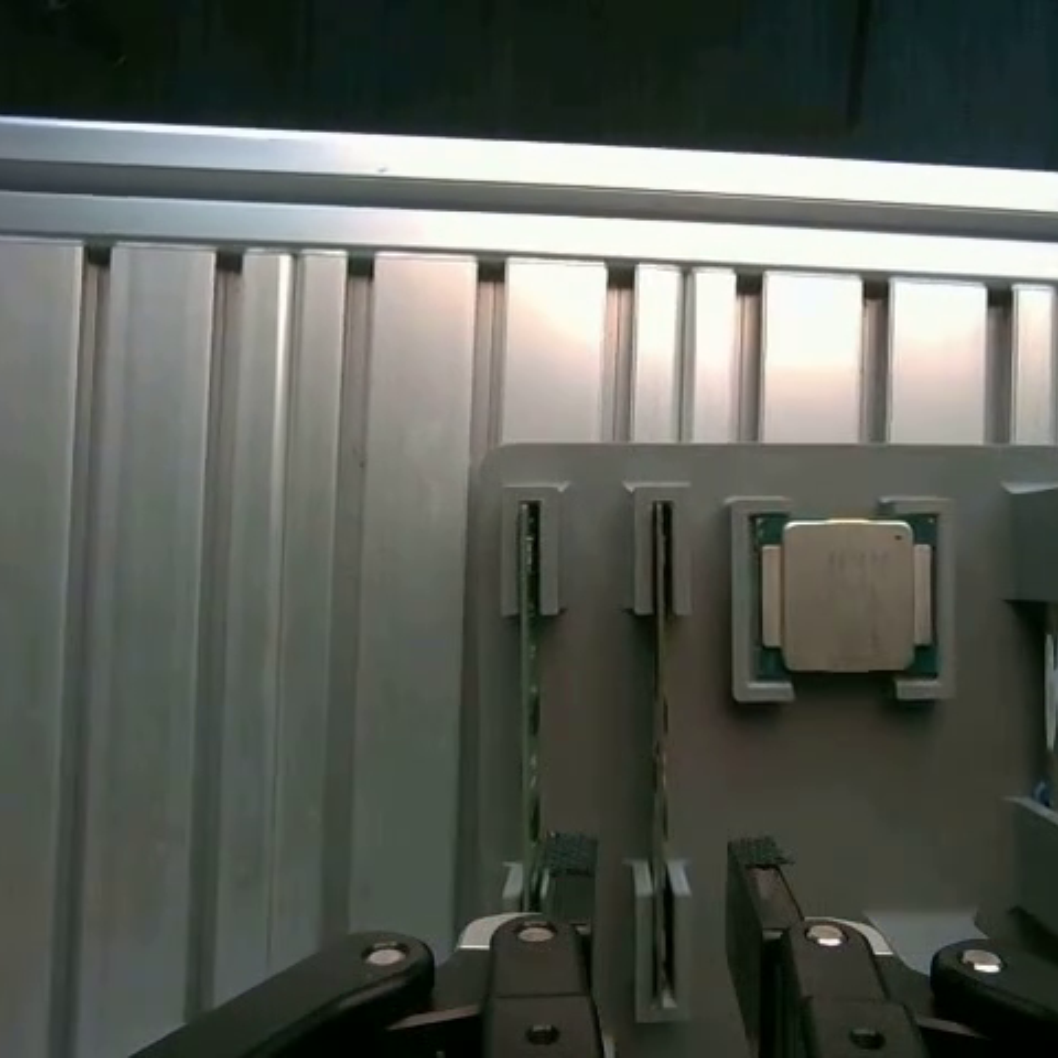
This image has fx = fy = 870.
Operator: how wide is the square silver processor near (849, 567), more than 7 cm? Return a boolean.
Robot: false
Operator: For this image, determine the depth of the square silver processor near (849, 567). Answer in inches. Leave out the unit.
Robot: 9.7
